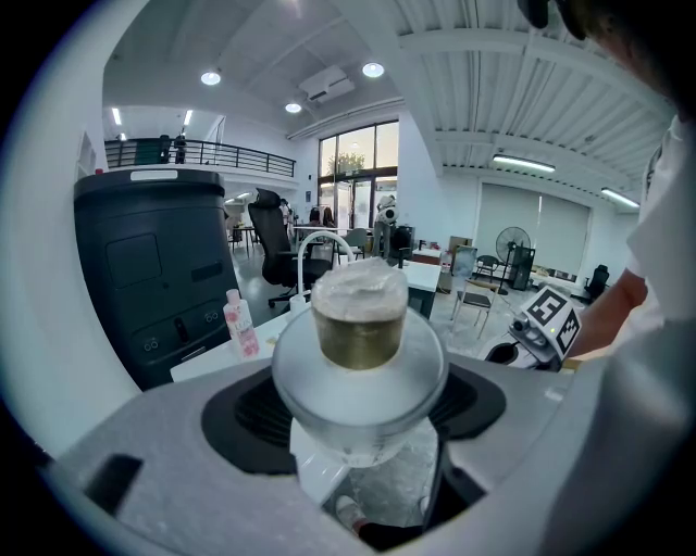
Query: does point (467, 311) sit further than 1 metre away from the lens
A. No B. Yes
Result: B.
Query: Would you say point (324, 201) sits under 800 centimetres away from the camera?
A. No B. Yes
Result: B.
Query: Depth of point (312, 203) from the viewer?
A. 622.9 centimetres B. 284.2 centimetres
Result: A.
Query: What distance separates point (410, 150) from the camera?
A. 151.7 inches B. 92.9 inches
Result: A.
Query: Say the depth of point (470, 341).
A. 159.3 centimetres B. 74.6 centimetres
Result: A.
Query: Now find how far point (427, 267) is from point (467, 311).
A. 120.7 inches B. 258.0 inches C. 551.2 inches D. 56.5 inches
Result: D.
